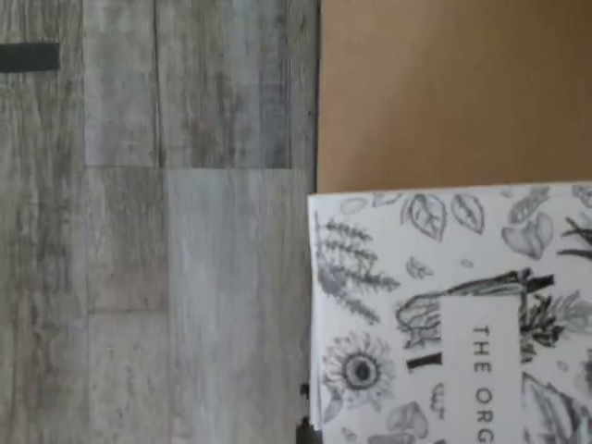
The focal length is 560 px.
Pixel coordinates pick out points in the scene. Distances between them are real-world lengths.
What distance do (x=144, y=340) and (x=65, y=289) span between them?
63 millimetres

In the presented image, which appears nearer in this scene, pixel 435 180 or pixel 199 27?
pixel 435 180

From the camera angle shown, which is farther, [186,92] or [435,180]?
[186,92]

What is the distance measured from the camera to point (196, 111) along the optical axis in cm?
36.7

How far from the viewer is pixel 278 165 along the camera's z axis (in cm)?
36.9

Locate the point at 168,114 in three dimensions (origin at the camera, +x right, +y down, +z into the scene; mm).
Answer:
(-89, -77, 367)

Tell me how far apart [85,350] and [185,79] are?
7.54 inches

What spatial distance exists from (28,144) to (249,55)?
15.6 centimetres

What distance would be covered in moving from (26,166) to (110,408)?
170 millimetres

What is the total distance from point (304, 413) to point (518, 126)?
0.744ft

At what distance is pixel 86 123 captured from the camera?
1.203 feet

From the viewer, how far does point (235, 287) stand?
373mm

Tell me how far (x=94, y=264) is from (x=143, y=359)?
7.1 centimetres

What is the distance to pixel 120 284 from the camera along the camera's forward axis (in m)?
0.373

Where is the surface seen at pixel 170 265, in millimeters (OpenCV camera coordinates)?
(-89, 22, 372)

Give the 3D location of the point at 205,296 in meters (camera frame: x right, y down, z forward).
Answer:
(-0.066, 0.043, 0.373)

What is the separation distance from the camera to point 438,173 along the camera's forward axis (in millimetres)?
295

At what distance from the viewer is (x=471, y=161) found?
29.4 centimetres

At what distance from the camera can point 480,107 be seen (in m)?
0.292

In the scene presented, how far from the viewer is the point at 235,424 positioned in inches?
14.89
